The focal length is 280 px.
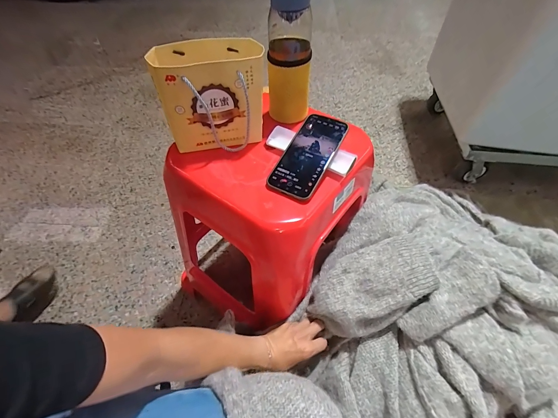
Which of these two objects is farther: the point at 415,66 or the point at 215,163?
the point at 415,66

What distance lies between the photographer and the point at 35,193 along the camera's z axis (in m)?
1.005

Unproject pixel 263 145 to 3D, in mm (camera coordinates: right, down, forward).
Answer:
(-28, -115, 510)

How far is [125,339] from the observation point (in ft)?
1.001

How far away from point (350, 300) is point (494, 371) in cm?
24.6

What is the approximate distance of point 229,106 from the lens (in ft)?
1.439

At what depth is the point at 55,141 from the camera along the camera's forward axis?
1182 mm

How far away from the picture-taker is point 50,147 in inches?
45.89

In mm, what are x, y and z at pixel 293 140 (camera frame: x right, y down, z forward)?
(24, -114, 470)

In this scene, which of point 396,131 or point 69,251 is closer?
point 69,251

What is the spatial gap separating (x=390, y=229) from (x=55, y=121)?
146.3cm

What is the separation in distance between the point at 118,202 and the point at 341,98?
114.7 centimetres

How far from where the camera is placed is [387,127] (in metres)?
1.318

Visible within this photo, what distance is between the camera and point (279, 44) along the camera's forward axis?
0.483m

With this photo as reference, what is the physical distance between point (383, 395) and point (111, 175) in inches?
44.24

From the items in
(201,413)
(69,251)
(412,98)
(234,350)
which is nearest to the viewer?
(201,413)

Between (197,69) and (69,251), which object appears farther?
(69,251)

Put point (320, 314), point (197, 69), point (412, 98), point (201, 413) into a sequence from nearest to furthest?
point (201, 413) < point (197, 69) < point (320, 314) < point (412, 98)

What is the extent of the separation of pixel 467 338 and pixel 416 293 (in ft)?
0.364

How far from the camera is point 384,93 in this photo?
1.473 metres

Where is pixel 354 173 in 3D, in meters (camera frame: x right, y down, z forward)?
(0.129, -0.061, 0.488)

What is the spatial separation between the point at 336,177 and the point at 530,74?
735 mm

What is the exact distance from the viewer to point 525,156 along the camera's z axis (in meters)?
0.947
